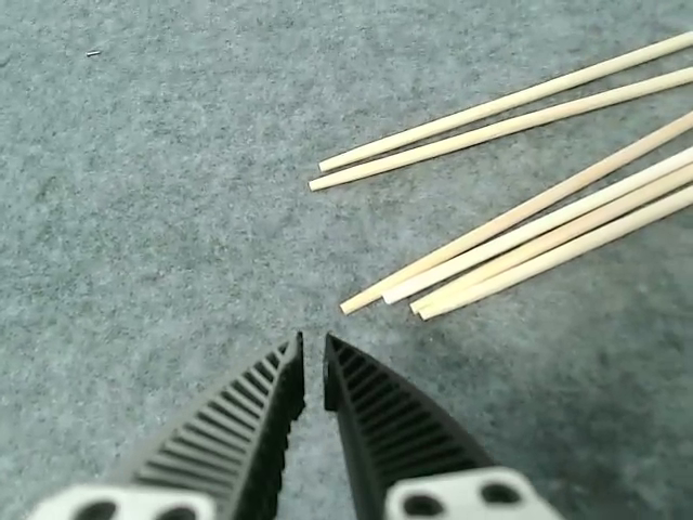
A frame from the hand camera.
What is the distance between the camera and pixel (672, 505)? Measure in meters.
Its depth is about 0.134 m.
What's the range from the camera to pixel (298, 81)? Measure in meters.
0.238 m or so.
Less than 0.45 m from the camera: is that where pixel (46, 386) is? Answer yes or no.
Yes
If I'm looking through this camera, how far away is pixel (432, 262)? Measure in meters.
The camera is 0.178 m from pixel (432, 262).
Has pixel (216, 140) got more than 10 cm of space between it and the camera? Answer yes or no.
Yes
